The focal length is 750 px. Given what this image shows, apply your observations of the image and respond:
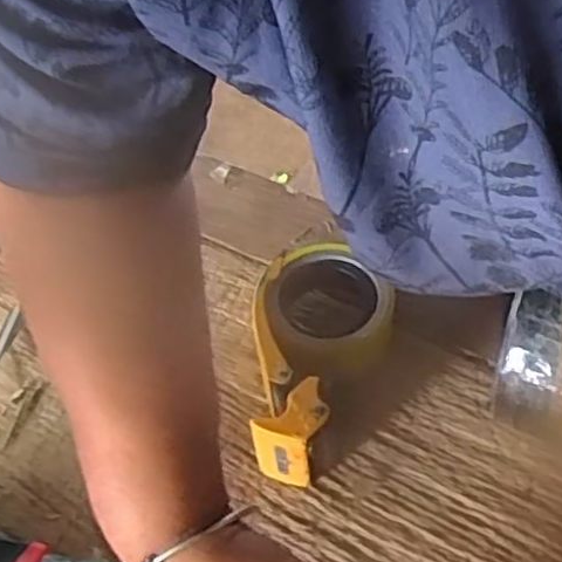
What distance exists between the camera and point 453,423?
541 millimetres

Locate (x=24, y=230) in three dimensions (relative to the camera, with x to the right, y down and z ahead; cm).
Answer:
(-11.2, -2.4, 34.6)

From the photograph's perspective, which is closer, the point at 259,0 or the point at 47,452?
the point at 259,0

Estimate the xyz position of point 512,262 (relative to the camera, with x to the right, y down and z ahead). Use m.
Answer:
(0.092, -0.007, 0.293)

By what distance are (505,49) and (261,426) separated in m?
0.336

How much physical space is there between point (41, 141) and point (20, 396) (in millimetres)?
314

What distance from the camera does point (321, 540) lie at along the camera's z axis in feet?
1.656

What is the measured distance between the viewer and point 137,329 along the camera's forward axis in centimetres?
36.0

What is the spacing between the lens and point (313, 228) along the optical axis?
0.673 metres

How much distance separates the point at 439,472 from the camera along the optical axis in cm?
52.1

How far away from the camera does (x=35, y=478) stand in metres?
0.556

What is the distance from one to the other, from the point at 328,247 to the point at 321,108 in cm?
35.2

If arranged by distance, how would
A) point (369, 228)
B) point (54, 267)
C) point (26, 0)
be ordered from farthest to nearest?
point (54, 267), point (369, 228), point (26, 0)

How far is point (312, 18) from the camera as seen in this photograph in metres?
0.217

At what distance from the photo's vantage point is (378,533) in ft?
1.645

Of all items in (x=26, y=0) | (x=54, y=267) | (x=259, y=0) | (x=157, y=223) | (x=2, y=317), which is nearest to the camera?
(x=259, y=0)

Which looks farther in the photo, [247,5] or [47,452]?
[47,452]

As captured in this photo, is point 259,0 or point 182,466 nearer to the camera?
point 259,0

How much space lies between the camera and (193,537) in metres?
0.353

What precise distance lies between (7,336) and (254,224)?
8.71 inches

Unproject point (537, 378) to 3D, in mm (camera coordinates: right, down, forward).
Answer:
(153, 57, 442)

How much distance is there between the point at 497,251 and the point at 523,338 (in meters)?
0.174

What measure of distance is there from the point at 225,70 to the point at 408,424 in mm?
359
